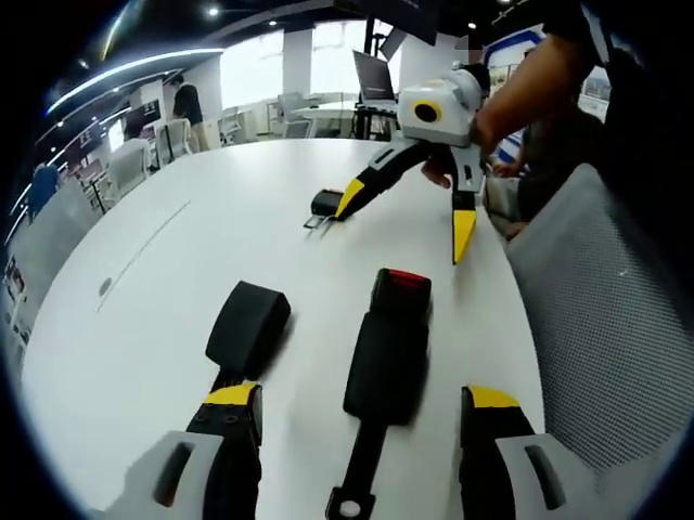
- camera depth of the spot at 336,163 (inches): 18
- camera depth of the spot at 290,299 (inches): 8
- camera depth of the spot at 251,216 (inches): 12
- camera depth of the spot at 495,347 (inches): 7
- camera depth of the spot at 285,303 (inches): 7
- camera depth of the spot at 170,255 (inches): 10
